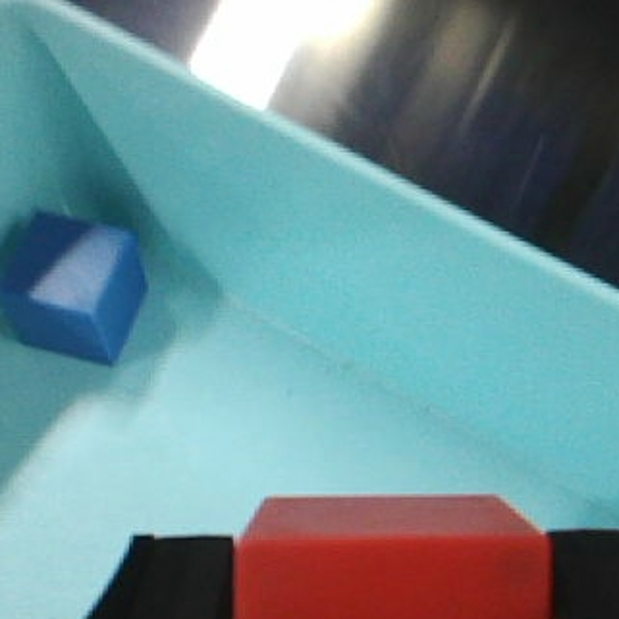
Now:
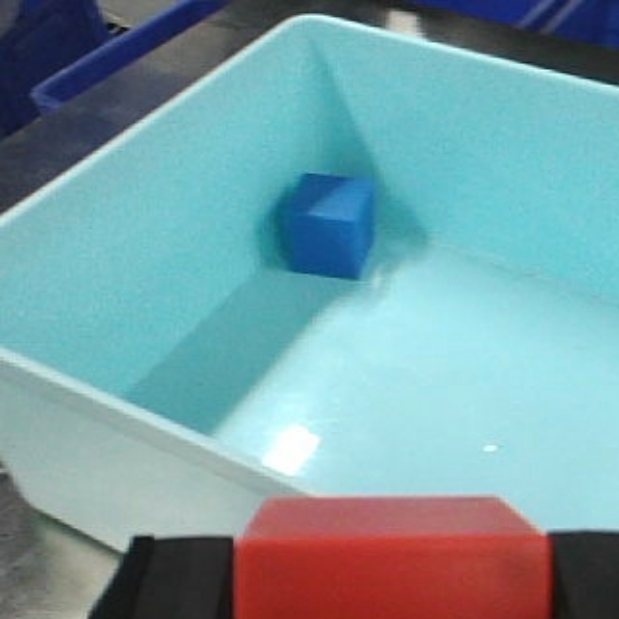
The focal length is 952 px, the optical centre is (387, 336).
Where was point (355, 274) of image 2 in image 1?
[110, 358]
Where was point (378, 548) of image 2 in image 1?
moved
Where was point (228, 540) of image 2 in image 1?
on the gripper
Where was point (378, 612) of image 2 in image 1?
moved
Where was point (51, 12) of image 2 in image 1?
out of view
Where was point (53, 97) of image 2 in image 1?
out of view
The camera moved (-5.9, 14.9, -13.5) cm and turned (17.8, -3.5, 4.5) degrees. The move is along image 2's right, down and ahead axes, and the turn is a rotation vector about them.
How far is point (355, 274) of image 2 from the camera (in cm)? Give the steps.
In image 1: (110, 358)
Lens distortion: small
With the camera's turn undone = (110, 358) rotated by (-17.8, 3.5, -4.5) degrees = (172, 684)
Parallax in y = 684 − 274 = 410 px
Pixels from centre = 684 − 336 = 348 px
Depth = (focal length × move down − pixels from centre × move ahead) / parallax = (952 × 14.9 − 348 × (-13.5)) / 410 = (14184.8 − (-4698)) / 410 = 18882.8 / 410 = 46.1 cm
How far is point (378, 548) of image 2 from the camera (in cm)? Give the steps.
In image 1: it moved, so can't triangulate
Depth ≈ 9.9 cm
